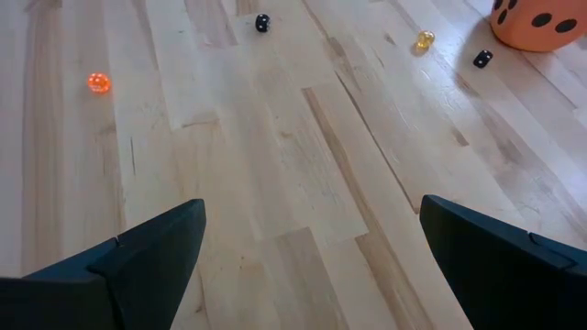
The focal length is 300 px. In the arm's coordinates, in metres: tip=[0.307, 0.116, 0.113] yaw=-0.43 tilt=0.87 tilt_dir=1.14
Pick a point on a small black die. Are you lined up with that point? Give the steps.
Small black die: pixel (483, 58)
Where the gripper would land, going straight down: (306, 272)
Error right in the image ~ 0.202 m
Error up in the image ~ 0.225 m
Image right, in the arm's axes = (cos(yaw), sin(yaw)) = (cos(-0.43), sin(-0.43)) = (0.909, -0.417)
Image up, in the arm's axes = (-sin(yaw), cos(yaw)) = (0.417, 0.909)
Move = error right * image right + error up * image up = 0.202 * (0.909, -0.417) + 0.225 * (0.417, 0.909) = (0.277, 0.120) m
Target = tip + move = (0.307, 0.116) + (0.277, 0.120) = (0.584, 0.236) m
Length of the move = sqrt(0.277**2 + 0.120**2) = 0.302 m
Lined up (within 0.02 m)? 0.302 >= 0.02, so no
